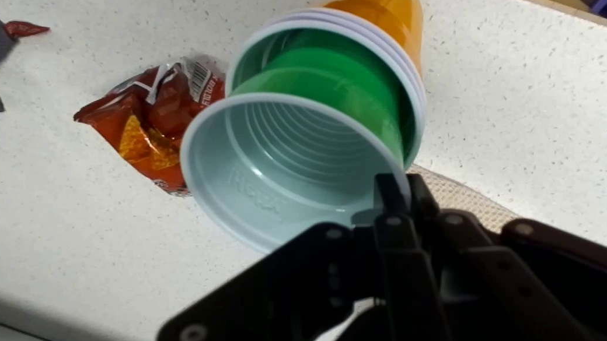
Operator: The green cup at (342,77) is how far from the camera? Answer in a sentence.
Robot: The z-distance from the camera to the green cup at (342,77) is 149 millimetres.
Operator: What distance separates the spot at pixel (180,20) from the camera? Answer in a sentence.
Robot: From the lens, the spot at pixel (180,20) is about 328 millimetres away.
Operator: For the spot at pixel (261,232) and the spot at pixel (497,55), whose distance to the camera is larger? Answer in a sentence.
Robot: Comparing the spot at pixel (261,232) with the spot at pixel (497,55), the object at greater depth is the spot at pixel (497,55).
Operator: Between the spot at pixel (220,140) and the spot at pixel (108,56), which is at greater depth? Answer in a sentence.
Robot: Of the spot at pixel (220,140) and the spot at pixel (108,56), the one farther from the camera is the spot at pixel (108,56).
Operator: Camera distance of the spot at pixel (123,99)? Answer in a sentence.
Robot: The range from the camera to the spot at pixel (123,99) is 303 millimetres.
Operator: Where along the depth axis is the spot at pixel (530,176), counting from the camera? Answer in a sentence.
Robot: The camera sees the spot at pixel (530,176) at a depth of 327 millimetres.
